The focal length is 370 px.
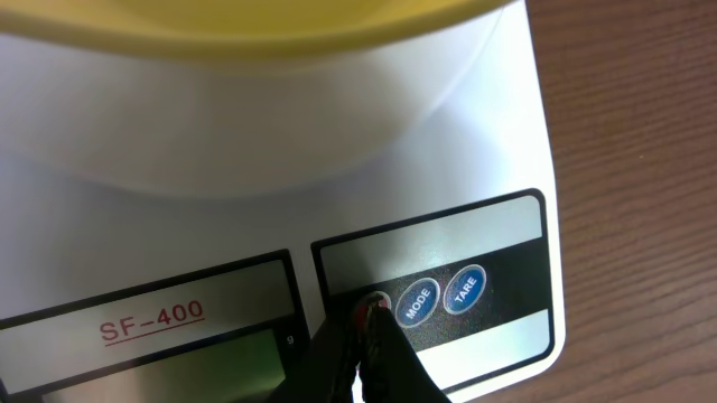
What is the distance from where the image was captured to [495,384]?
11.2cm

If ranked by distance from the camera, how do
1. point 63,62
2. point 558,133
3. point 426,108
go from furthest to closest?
point 558,133 → point 426,108 → point 63,62

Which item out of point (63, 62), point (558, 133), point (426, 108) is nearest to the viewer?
point (63, 62)

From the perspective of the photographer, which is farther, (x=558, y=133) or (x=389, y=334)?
(x=558, y=133)

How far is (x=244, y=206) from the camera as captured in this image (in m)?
0.085

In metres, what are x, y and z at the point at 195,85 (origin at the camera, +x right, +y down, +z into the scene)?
(-0.036, -0.025, 0.078)

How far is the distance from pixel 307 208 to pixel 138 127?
40 millimetres

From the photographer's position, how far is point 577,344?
0.442ft

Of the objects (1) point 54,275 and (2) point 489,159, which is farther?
(2) point 489,159

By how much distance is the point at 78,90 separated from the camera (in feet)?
0.236

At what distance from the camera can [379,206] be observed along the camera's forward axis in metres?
0.093

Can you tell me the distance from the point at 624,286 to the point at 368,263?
0.110 metres

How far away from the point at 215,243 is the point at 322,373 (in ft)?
0.134

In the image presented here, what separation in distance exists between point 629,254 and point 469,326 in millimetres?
80

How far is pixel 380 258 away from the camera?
0.312ft

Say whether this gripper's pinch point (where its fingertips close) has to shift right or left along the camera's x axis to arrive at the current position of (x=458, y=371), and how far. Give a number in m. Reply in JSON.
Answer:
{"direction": "right", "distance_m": 0.030}

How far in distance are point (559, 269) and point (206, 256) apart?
100mm

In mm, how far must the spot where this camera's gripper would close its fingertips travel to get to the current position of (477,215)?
45

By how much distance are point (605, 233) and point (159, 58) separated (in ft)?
0.501

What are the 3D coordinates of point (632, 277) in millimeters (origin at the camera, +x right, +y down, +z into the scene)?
(105, 29, 139)

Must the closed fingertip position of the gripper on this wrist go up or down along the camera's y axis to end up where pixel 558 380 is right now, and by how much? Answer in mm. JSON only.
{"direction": "down", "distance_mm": 32}

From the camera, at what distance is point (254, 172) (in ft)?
0.273

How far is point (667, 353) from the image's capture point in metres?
0.144

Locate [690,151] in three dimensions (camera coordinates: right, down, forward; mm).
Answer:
(131, -20, 143)

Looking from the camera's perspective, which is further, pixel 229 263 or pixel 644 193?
pixel 644 193

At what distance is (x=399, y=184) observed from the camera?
0.308 ft

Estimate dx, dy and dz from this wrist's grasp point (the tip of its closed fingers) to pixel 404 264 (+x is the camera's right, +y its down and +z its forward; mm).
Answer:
(13, -17, 2)
